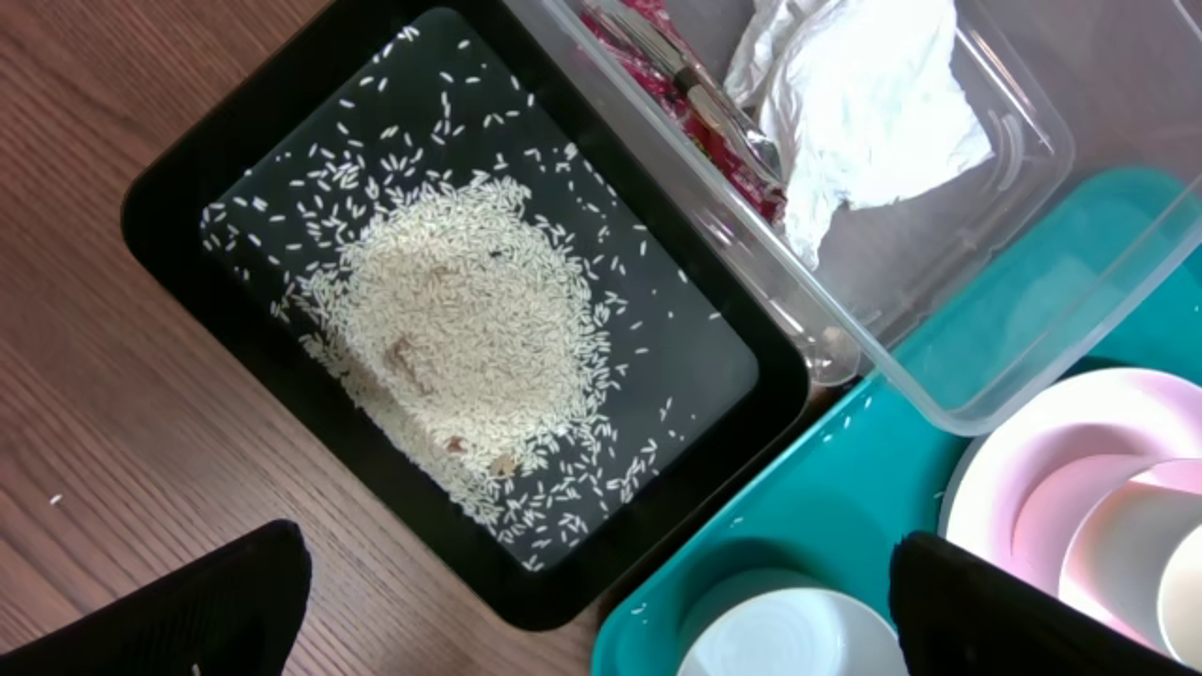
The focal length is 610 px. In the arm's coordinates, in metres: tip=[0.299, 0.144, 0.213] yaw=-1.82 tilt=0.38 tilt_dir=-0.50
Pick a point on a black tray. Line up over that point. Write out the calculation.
Black tray: at (231, 143)
Spot straight below the gripper: (558, 369)
Gap right in the picture ≈ -0.149 m
Gap up in the picture ≈ 0.107 m
Picture right, in the arm's axes = (cos(yaw), sin(yaw)) = (cos(-1.82), sin(-1.82)) = (-0.247, -0.969)
Picture up, in the arm's axes = (-sin(yaw), cos(yaw)) = (0.969, -0.247)
Move = gap right × picture right + gap up × picture up = -0.149 × (-0.247, -0.969) + 0.107 × (0.969, -0.247) = (0.140, 0.118) m
New position = tip + move = (0.299, 0.144) + (0.140, 0.118) = (0.439, 0.262) m
Length of the move = √(0.140² + 0.118²) = 0.183 m
Lined up to begin with (within 0.02 m)? 0.183 ≥ 0.02, so no
